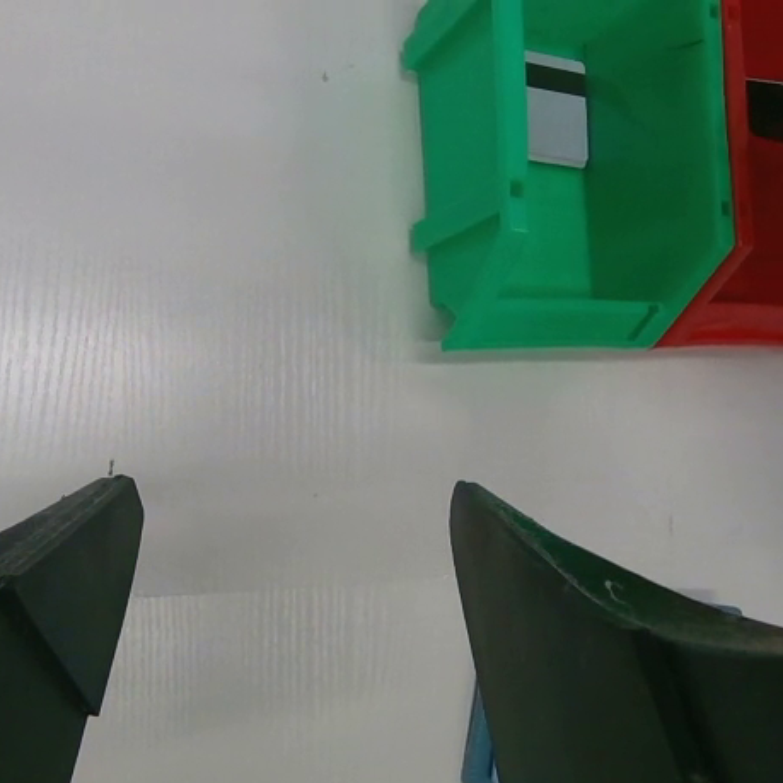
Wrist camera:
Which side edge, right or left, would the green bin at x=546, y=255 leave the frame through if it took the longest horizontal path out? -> left
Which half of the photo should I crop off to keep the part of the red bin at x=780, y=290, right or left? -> left
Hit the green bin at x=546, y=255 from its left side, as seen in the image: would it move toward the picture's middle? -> no
